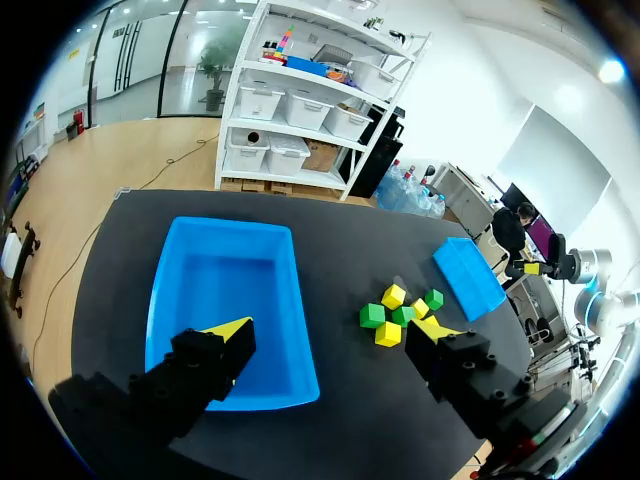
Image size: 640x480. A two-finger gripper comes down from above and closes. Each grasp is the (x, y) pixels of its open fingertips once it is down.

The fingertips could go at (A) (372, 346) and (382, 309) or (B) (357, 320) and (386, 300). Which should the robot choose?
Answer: A

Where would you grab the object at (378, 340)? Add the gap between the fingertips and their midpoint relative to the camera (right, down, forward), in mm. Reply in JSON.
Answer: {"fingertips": [[359, 307], [391, 350]], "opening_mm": 90, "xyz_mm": [74, 136, 313]}

